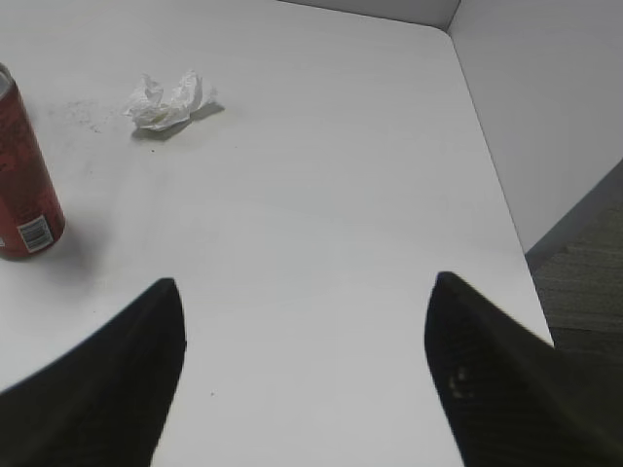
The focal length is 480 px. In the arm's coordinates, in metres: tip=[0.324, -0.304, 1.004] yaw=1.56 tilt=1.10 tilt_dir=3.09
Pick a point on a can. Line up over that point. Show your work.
Can: pixel (24, 179)
Going straight down, the gripper lands: below the picture
Error right in the picture ≈ -0.167 m
Error up in the picture ≈ 0.158 m
Picture right, in the arm's axes = (cos(yaw), sin(yaw)) = (cos(1.56), sin(1.56)) = (0.011, 1.000)
Picture up, in the arm's axes = (-sin(yaw), cos(yaw)) = (-1.000, 0.011)
Move = error right × picture right + error up × picture up = -0.167 × (0.011, 1.000) + 0.158 × (-1.000, 0.011) = (-0.160, -0.165) m
Goal = tip + move = (0.324, -0.304) + (-0.160, -0.165) = (0.164, -0.469) m
Length of the move = √((-0.160)² + (-0.165)²) = 0.230 m
Already lined up (within 0.02 m)? 0.230 ≥ 0.02, so no
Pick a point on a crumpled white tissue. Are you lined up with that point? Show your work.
Crumpled white tissue: pixel (174, 101)
Going straight down, the gripper lands: below the picture
Error right in the picture ≈ -0.104 m
Error up in the picture ≈ 0.317 m
Picture right, in the arm's axes = (cos(yaw), sin(yaw)) = (cos(1.56), sin(1.56)) = (0.011, 1.000)
Picture up, in the arm's axes = (-sin(yaw), cos(yaw)) = (-1.000, 0.011)
Move = error right × picture right + error up × picture up = -0.104 × (0.011, 1.000) + 0.317 × (-1.000, 0.011) = (-0.318, -0.101) m
Goal = tip + move = (0.324, -0.304) + (-0.318, -0.101) = (0.006, -0.405) m
Length of the move = √((-0.318)² + (-0.101)²) = 0.334 m
Lined up (within 0.02 m)? 0.334 ≥ 0.02, so no
